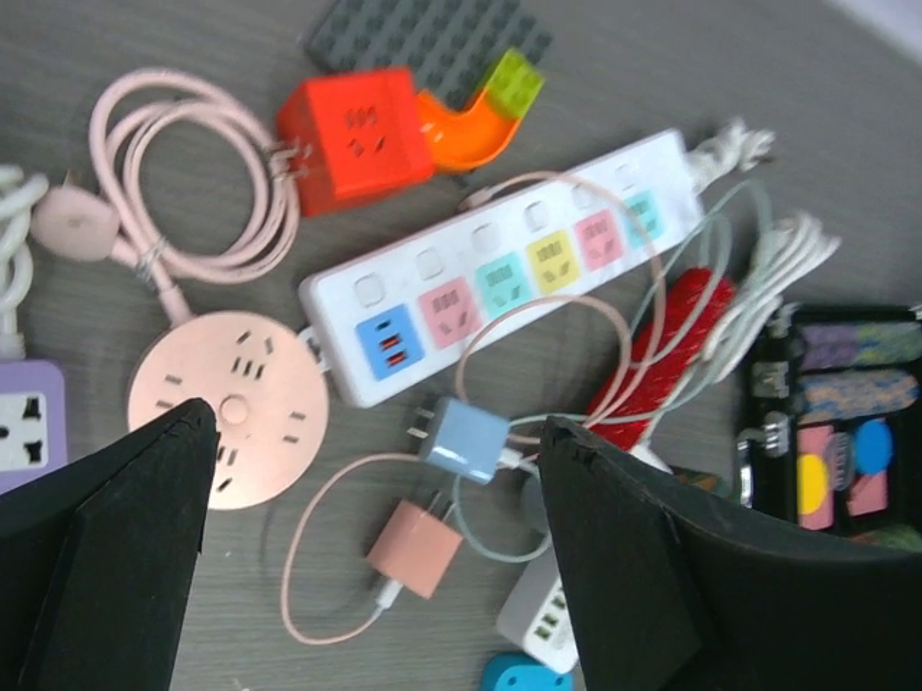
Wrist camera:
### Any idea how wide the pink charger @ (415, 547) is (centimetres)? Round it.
approximately 4 centimetres

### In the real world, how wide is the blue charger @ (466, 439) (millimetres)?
approximately 48 millimetres

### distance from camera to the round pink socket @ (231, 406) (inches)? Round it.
approximately 12 inches

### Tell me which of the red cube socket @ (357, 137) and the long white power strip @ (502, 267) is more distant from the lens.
the long white power strip

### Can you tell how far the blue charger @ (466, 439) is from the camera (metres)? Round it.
approximately 0.37 metres

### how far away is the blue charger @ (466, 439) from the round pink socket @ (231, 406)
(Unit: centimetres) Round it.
approximately 14 centimetres

